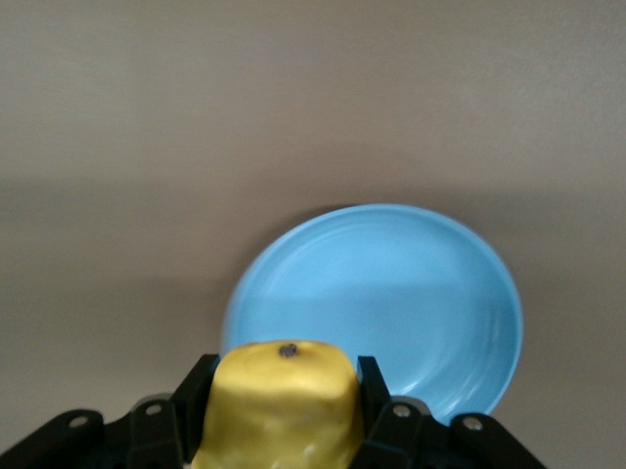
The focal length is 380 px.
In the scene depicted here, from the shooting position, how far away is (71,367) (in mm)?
283

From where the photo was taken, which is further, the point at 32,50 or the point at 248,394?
the point at 32,50

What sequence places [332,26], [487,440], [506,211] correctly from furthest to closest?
[506,211]
[332,26]
[487,440]

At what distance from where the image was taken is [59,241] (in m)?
0.259

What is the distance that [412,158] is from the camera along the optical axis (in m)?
0.249

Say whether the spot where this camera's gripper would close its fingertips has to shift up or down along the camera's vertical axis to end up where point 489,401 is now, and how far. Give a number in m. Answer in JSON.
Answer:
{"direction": "down", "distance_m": 0.060}

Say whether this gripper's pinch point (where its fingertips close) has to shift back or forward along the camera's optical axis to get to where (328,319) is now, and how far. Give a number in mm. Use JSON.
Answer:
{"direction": "forward", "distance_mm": 108}

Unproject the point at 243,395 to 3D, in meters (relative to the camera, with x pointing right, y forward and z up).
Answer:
(-0.024, 0.123, -0.052)

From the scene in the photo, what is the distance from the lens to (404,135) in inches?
9.66

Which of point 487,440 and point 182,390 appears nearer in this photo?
point 487,440

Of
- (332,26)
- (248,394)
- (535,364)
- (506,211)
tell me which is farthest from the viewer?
(535,364)

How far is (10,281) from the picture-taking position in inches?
10.45

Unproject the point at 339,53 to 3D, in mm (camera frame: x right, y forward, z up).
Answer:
(15, 233, 113)

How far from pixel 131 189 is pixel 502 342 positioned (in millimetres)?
278

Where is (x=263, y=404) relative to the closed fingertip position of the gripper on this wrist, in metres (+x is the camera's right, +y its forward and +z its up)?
(-0.006, -0.043, 0.006)

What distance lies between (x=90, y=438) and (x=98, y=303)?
0.195 meters

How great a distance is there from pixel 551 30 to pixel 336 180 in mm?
160

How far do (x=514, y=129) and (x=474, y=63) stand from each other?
5.0cm

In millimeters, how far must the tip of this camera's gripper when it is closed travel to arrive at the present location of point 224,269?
121

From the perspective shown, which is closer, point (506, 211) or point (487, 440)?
point (487, 440)

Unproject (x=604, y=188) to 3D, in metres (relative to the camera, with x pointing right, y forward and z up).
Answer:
(0.198, 0.257, 0.033)

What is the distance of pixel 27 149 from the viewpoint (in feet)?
0.798

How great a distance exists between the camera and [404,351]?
27.9 centimetres

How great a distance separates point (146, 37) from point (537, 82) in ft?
0.806

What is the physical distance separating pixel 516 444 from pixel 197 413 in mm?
98

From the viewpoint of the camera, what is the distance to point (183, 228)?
25.8cm

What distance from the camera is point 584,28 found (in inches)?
9.12
